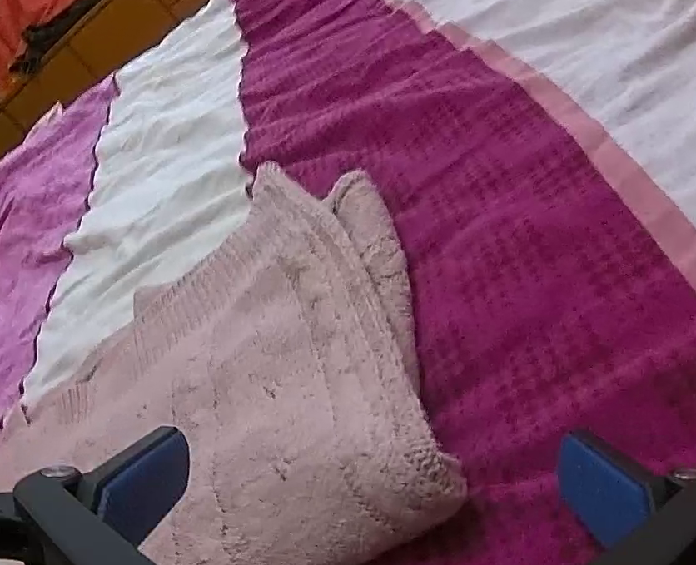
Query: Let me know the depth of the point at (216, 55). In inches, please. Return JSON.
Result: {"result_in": 33}
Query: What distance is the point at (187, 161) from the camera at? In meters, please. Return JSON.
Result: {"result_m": 0.62}
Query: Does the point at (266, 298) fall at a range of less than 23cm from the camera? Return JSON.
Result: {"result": false}
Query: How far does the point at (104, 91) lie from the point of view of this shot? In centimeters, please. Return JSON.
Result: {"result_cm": 109}
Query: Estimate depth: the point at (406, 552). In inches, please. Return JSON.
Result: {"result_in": 7}
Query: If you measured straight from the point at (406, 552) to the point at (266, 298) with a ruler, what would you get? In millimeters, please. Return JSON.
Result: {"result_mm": 155}
